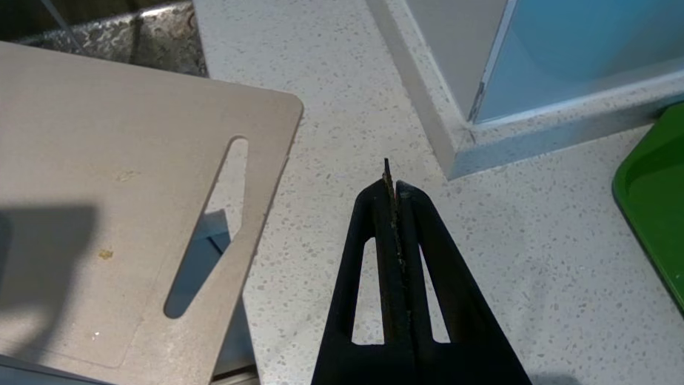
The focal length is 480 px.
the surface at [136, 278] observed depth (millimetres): 337
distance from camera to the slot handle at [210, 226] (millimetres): 365
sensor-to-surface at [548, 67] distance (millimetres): 312
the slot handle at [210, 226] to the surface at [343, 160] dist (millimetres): 116
